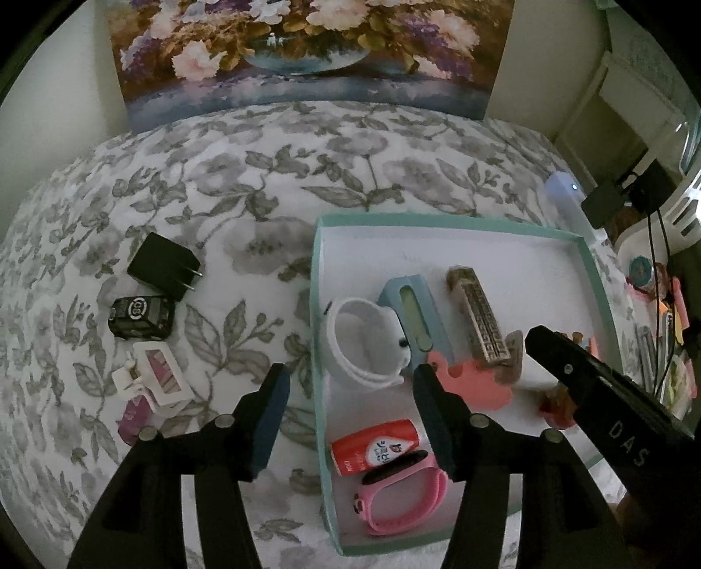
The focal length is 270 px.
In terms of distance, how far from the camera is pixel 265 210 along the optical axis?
21.9 centimetres

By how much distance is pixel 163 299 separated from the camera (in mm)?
167

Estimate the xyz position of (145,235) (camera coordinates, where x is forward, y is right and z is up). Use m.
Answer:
(0.205, -0.202, 0.065)

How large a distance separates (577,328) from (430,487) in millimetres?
209

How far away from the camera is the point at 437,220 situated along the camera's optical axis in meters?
0.20

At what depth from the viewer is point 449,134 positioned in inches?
11.56

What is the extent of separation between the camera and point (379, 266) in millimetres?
202

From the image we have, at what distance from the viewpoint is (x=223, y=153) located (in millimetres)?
250

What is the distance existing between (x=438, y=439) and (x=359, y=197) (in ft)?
0.68

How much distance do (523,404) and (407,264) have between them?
0.15m

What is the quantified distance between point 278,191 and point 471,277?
0.18 m

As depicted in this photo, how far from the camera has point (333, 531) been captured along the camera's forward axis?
0.11 meters

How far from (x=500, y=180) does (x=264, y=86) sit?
0.34 metres

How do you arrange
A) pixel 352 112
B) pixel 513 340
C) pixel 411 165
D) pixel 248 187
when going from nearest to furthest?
pixel 513 340 → pixel 248 187 → pixel 411 165 → pixel 352 112

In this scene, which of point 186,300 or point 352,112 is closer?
point 186,300

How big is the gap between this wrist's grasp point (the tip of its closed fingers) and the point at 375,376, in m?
0.02

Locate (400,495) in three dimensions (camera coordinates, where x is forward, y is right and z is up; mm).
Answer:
(143, 34, -130)

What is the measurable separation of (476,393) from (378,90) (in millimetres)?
387

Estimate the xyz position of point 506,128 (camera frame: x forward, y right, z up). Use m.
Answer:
(0.332, 0.268, 0.294)

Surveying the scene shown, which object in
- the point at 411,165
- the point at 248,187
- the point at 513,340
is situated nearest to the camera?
the point at 513,340

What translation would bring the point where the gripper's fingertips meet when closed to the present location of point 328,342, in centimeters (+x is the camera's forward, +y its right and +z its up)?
(1.4, -1.1, 1.2)

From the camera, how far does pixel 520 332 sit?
0.549 ft

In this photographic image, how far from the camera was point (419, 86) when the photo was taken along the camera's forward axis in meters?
0.29

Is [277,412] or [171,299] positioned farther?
[171,299]

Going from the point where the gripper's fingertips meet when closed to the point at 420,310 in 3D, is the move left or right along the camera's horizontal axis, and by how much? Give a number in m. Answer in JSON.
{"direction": "right", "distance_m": 0.048}

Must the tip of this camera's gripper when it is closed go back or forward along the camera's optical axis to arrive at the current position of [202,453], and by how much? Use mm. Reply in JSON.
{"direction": "back", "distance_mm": 70}

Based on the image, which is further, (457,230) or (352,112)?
(352,112)
